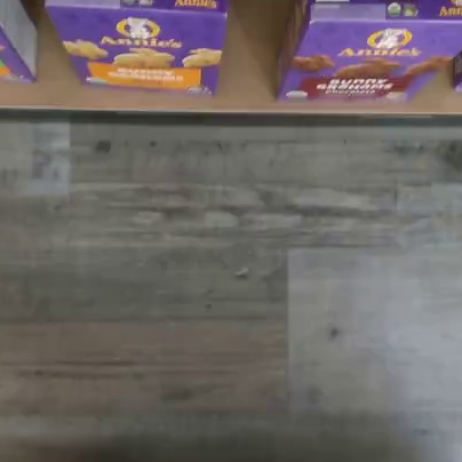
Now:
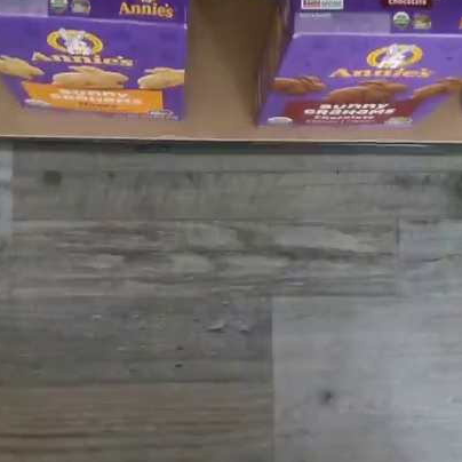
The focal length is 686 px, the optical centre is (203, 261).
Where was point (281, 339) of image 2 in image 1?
[296, 283]
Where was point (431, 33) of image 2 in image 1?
[418, 19]
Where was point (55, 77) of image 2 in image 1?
[116, 57]
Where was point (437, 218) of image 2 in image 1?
[429, 182]
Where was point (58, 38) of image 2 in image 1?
[126, 25]
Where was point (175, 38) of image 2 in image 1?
[217, 24]
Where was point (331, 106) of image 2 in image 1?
[339, 82]
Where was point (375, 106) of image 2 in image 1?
[376, 82]
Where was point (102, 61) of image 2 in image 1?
[157, 43]
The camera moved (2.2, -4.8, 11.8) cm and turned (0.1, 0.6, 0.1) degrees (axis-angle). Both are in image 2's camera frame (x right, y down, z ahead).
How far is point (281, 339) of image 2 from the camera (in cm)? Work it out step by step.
Same point in image 1: (296, 283)
Lens distortion: small
Corrected for the turn = (296, 283) rotated by (-0.1, -0.6, -0.1) degrees = (289, 284)
Shift in y = 284 - 339 = -55 px
Pixels from centre = 284 - 261 = 23 px
Depth = (focal length * move down - pixels from centre * move ahead) / shift = (686 * (-4.8) - 23 * 11.8) / (-55) = (-3292.8 - 271.4) / (-55) = -3564.2 / (-55) = 64.8 cm
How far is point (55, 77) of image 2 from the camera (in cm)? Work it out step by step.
Same point in image 1: (116, 57)
Lens distortion: small
Corrected for the turn = (116, 57) rotated by (-0.1, -0.6, -0.1) degrees = (108, 58)
Shift in x = 108 - 55 = 53 px
Pixels from centre = 108 - 203 = -95 px
Depth = (focal length * move right - pixels from centre * move ahead) / shift = (686 * 2.2 - (-95) * 11.8) / 53 = (1509.2 - (-1121)) / 53 = 2630.2 / 53 = 49.6 cm
